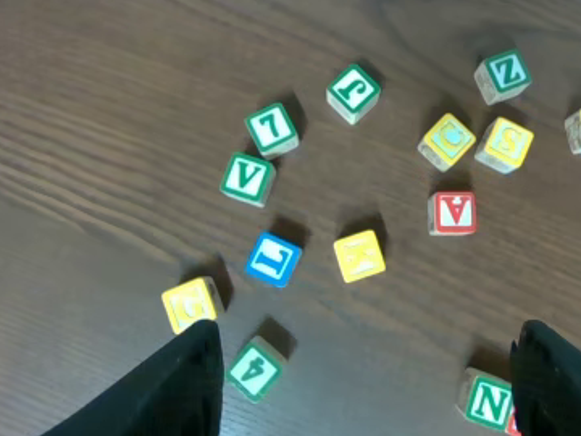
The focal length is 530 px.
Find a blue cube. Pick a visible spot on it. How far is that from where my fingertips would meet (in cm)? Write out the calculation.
Where the fingertips would meet: at (358, 350), depth ≈ 9.5 cm
Blue cube: at (275, 254), depth ≈ 36.7 cm
Ahead = object depth − fingertip depth = 36.7 − 9.5 = 27.2 cm
Right of the fingertips ≈ -6.1 cm
Down from the fingertips ≈ 2.9 cm
Straight-line distance = √(ahead² + right² + down²) = √(27.2² + (-6.1)² + 2.9²) = 28.0 cm
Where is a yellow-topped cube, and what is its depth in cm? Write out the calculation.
Position in the image: (357, 252)
Edge pixels: (352, 235), (366, 276)
Size in the image = √((366 − 352)² + (276 − 235)²) = 43 px
Actual size ≈ 3.0 cm
Distance = focal length × actual size ÷ size in the image = 530 × 3.0 ÷ 43 = 37.0 cm
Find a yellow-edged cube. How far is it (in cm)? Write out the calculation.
Position in the image: (501, 150)
Edge pixels: (485, 136), (525, 156)
Size in the image = √((525 − 485)² + (156 − 136)²) = 45 px
Actual size ≈ 3.4 cm
Distance = focal length × actual size ÷ size in the image = 530 × 3.4 ÷ 45 = 40.0 cm
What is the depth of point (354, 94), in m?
0.393
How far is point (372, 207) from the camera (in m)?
0.408
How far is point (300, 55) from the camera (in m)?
0.429
